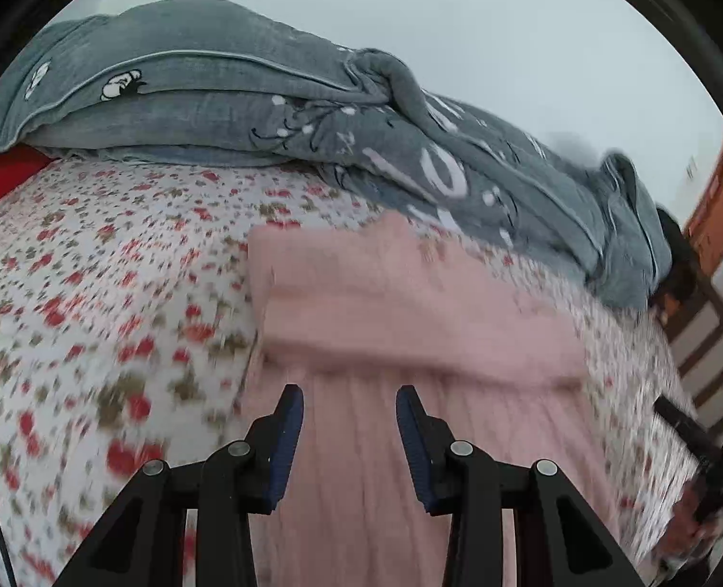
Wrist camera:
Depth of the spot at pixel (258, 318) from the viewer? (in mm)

Approximately 208 millimeters

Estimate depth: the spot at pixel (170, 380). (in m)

Approximately 0.154 meters

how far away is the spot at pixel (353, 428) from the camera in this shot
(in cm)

Approximately 17.4 centimeters

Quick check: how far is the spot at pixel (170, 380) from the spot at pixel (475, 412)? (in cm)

Approximately 22.3 centimeters

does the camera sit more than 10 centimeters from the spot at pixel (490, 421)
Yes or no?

Yes

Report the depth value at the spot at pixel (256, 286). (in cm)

Approximately 21.5 centimeters

